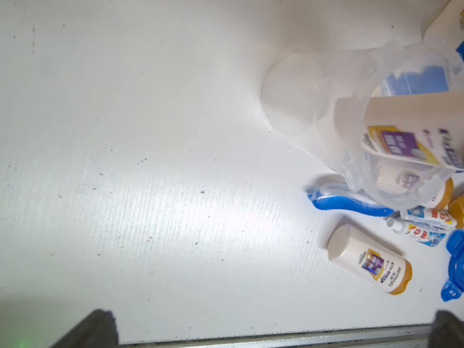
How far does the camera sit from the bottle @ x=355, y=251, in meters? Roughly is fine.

0.32m or so.

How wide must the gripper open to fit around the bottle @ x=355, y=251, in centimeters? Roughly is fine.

I'd put it at 4cm.

